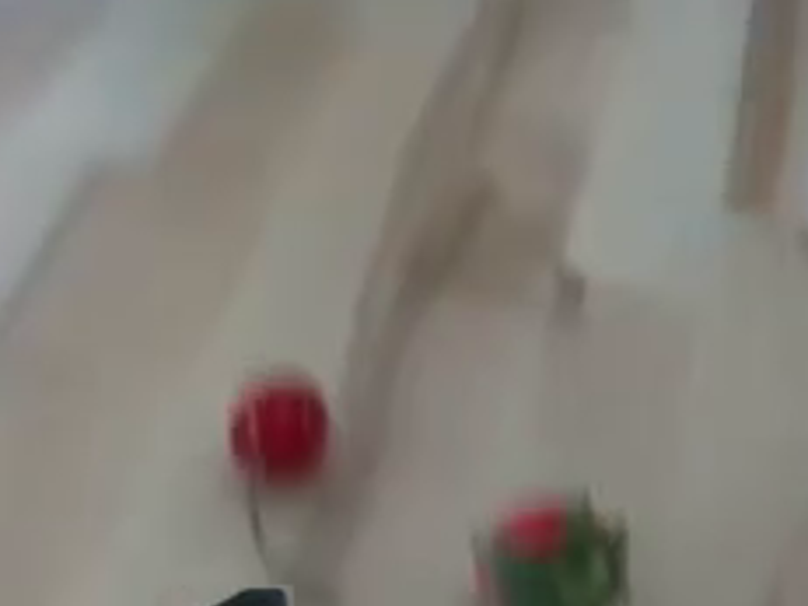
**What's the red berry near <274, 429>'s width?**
About 2.3 cm

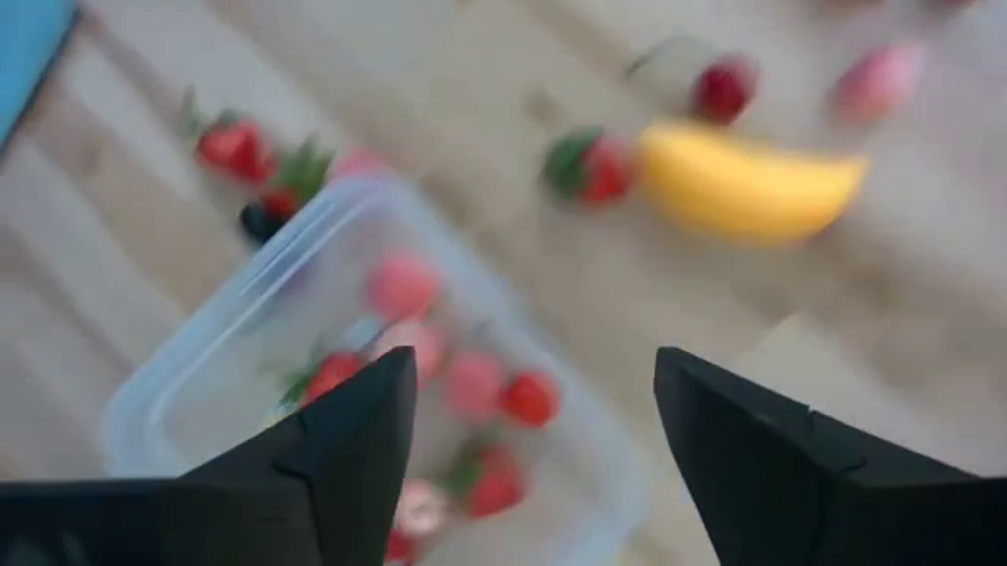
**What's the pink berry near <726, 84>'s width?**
About 2.3 cm

